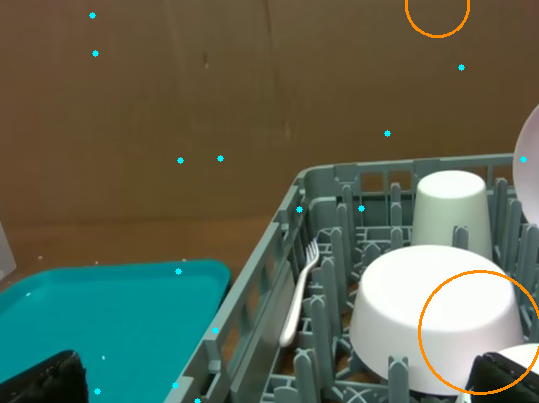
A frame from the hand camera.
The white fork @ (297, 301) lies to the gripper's right.
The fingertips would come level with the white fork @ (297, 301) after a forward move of 24.0 cm.
